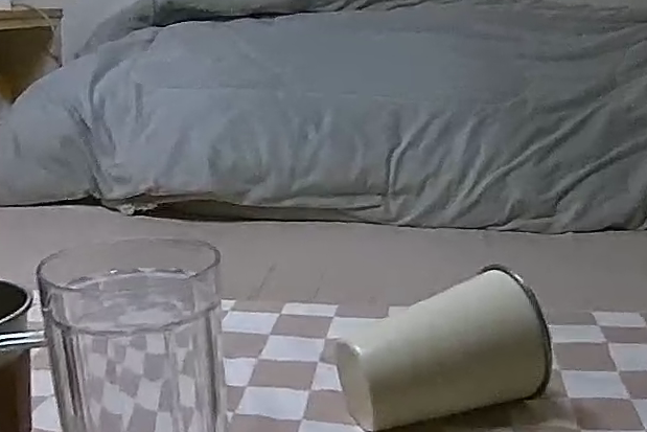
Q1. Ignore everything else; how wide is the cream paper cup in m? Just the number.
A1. 0.066

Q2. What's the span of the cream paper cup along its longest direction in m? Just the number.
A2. 0.119

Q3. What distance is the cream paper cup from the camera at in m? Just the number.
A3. 0.417

